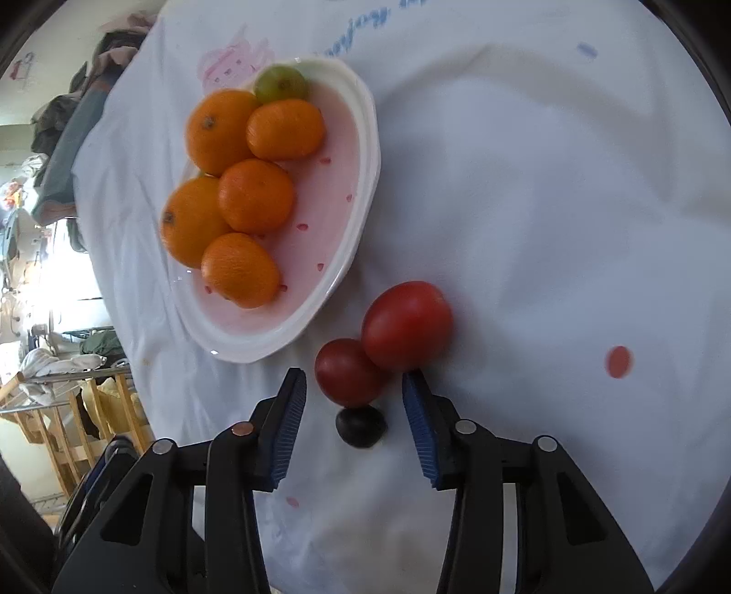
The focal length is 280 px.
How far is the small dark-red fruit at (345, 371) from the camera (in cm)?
12.1
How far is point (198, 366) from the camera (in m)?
0.19
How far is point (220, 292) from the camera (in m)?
0.14
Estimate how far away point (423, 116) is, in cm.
10.1
